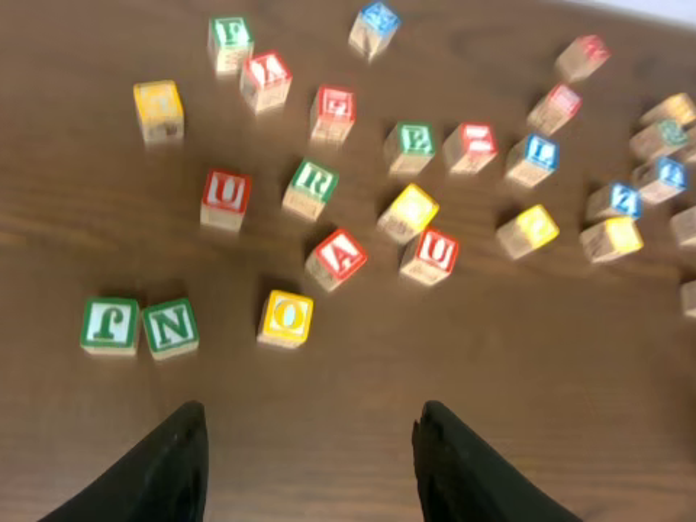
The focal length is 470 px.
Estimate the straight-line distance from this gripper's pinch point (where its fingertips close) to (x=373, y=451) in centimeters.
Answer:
25.4

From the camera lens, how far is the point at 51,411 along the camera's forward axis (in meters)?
0.27

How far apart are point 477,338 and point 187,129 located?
11.13 inches

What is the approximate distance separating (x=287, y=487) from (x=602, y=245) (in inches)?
13.13

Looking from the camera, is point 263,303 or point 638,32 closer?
point 263,303

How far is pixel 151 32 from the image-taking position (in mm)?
381

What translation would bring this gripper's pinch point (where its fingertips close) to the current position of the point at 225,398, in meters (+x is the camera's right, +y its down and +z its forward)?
(-0.073, 0.057, 0.213)

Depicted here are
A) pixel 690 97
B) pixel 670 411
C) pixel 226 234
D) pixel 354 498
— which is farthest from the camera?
pixel 690 97

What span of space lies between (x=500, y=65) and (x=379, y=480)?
16.33 inches

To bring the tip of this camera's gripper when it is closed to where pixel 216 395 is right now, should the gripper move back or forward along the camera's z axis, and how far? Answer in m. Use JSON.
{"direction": "forward", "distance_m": 0.211}

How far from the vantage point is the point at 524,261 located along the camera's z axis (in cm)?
42.2

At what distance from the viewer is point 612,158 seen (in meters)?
0.50

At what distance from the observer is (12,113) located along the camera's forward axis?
1.055ft

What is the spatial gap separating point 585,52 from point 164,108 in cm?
42.2

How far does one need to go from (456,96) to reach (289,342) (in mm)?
296

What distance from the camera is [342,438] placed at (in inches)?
12.74

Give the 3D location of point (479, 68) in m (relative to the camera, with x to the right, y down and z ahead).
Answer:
(0.131, -0.194, 0.487)

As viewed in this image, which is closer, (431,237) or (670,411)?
(431,237)

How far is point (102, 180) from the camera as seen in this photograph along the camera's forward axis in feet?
1.07

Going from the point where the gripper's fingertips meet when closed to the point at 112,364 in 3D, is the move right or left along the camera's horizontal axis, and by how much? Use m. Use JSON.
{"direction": "left", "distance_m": 0.143}

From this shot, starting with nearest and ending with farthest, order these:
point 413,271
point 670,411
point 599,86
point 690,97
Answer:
point 413,271
point 670,411
point 599,86
point 690,97

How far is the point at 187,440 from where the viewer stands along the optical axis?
8.1 centimetres

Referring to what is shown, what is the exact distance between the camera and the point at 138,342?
0.30 m

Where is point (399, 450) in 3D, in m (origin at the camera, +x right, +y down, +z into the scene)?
(0.035, 0.133, 0.334)

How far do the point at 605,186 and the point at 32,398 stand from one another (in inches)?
20.44

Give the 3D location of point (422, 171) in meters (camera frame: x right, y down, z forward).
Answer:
(0.064, -0.078, 0.420)
